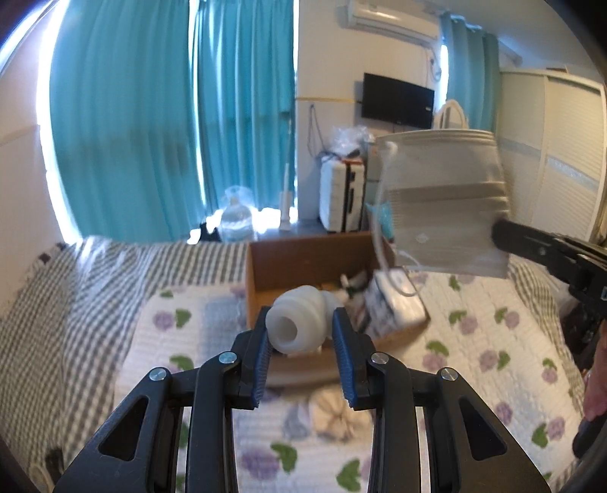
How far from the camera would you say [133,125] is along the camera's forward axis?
2.993 ft

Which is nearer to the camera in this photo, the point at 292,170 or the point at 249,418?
the point at 249,418

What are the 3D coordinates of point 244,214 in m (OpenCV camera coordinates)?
(-0.391, -0.281, 1.568)

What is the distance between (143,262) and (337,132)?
1.777 meters

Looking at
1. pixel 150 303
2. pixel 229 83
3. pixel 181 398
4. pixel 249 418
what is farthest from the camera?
pixel 229 83

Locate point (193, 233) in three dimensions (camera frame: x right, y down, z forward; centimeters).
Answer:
(-93.3, -18.6, 187.1)

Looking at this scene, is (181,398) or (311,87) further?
(311,87)

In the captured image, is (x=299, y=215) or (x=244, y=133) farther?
(x=299, y=215)

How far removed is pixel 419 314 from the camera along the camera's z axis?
0.803ft

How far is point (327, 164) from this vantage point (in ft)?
5.632

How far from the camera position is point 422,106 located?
1.628 m

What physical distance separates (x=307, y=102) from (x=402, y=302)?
199.5 cm

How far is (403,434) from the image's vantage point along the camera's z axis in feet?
0.142

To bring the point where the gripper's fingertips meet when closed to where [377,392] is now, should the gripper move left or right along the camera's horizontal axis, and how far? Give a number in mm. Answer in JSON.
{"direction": "right", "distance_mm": 25}

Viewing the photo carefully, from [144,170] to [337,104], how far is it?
1603 mm

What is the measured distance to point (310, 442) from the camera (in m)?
0.222

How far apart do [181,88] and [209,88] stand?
299 millimetres

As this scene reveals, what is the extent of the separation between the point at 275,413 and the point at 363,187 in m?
1.713

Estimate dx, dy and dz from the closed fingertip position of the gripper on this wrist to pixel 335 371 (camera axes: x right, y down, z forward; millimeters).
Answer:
(41, 103, 121)

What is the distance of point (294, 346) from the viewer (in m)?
0.098

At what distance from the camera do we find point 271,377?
24.3cm

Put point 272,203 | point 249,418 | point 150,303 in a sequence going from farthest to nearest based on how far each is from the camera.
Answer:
point 272,203
point 150,303
point 249,418

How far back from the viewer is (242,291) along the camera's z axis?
41.9cm

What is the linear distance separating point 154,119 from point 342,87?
59.62 inches

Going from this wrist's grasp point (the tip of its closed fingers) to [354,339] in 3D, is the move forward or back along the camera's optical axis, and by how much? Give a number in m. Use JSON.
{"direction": "back", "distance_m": 0.040}

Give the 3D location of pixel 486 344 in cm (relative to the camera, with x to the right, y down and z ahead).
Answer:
(34.6, 16.7, 31.2)

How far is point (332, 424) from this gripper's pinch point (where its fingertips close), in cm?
19.2
